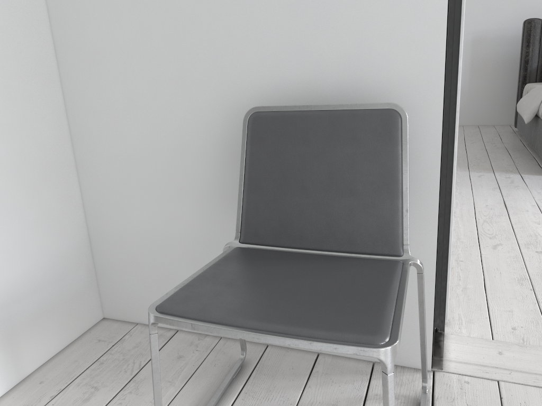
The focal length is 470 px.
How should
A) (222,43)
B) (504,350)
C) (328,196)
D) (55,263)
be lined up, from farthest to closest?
(55,263) → (504,350) → (222,43) → (328,196)

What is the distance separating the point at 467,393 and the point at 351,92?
0.88 meters

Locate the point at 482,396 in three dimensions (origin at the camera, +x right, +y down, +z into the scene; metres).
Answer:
(0.58, 0.53, 1.28)

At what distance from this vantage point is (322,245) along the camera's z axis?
1.18 metres

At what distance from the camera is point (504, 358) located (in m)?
1.42

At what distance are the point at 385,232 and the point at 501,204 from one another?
6.62 ft

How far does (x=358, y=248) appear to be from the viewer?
1.15m

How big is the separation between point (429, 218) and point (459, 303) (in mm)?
656

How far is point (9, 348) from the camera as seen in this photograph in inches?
55.8

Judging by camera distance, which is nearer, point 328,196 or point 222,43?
point 328,196

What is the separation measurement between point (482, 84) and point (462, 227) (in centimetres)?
375

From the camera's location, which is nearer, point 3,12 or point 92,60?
point 3,12

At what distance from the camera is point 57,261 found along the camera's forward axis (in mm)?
1578

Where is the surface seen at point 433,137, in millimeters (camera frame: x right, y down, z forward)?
(416, -163, 1200)

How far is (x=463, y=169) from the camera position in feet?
12.1

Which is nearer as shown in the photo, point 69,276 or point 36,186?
point 36,186

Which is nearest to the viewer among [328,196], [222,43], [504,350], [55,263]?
[328,196]

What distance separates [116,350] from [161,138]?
0.74 m

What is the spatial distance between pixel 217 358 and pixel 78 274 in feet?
1.94

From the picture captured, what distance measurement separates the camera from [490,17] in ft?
17.6

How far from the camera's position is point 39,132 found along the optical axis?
1484mm

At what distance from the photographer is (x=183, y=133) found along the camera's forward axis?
1.45 metres

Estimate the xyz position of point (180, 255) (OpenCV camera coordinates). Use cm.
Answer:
(-31, 18, 159)
